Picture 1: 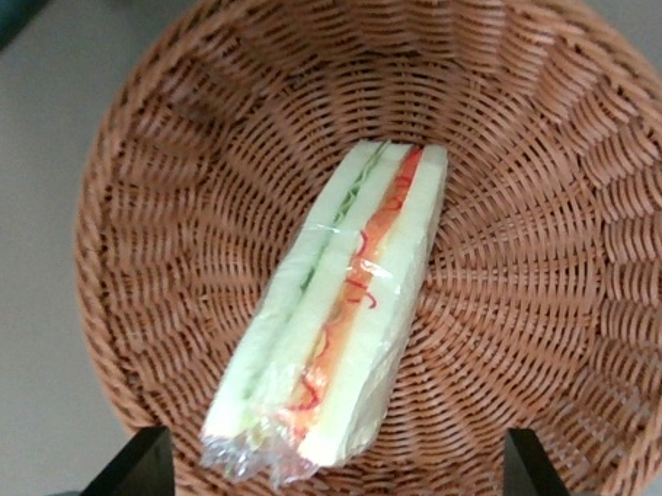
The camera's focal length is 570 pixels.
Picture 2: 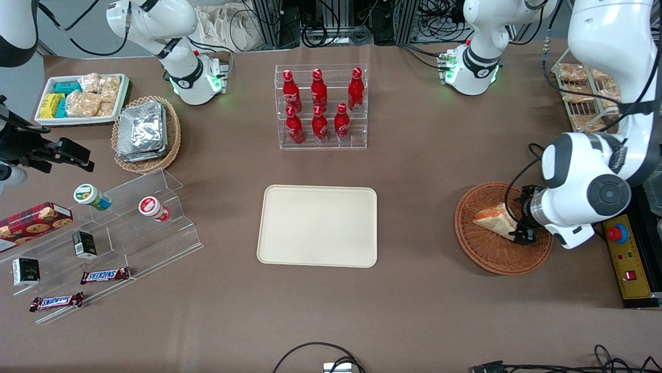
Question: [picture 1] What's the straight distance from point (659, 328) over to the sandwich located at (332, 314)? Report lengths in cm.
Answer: roughly 14.2 centimetres

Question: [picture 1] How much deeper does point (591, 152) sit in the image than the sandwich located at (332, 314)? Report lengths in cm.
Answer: roughly 3.6 centimetres

